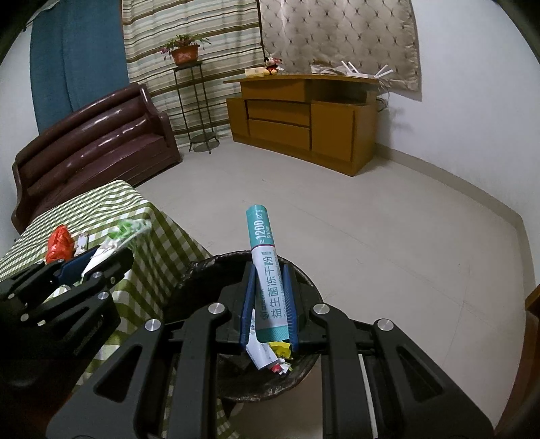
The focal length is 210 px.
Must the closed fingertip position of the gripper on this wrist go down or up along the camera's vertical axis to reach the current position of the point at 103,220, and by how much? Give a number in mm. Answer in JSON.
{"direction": "up", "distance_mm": 33}

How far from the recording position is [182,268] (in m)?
0.334

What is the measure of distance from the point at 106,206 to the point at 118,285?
0.245 metres

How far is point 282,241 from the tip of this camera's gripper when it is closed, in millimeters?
860

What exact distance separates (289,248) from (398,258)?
51.8cm

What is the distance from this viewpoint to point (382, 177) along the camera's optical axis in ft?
4.334

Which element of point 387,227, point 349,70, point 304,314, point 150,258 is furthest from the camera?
point 349,70

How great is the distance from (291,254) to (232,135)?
5.221ft

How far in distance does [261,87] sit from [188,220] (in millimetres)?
1117

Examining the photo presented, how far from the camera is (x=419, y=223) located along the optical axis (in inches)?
37.56

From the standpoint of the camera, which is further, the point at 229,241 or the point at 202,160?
the point at 202,160

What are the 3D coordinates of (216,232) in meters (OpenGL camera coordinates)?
(-0.286, -0.078, -1.073)

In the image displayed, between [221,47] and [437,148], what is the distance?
7.378ft

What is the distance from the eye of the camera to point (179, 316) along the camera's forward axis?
0.874ft

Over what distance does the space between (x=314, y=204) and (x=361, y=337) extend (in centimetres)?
112.5

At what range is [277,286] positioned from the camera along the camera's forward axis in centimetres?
10.8

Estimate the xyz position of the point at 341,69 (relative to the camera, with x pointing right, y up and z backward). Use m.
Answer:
(0.556, 1.173, -1.265)

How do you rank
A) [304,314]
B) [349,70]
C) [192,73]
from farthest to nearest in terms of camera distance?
[192,73] > [349,70] > [304,314]

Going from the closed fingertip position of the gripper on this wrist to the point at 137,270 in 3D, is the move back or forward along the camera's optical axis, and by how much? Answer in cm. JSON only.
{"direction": "forward", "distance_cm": 5.5}

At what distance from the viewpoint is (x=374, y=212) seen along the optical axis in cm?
106.2

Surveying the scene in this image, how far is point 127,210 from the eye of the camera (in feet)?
0.848

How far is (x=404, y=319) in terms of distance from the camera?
0.599 meters

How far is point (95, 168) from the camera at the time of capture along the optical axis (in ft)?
4.353

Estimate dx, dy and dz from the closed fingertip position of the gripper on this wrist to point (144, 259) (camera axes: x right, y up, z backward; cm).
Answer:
(-14.9, -1.2, -8.1)

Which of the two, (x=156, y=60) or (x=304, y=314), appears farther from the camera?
(x=156, y=60)

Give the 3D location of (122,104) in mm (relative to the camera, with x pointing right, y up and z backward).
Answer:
(-1605, 1222, -1571)

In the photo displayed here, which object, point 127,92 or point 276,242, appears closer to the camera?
point 276,242
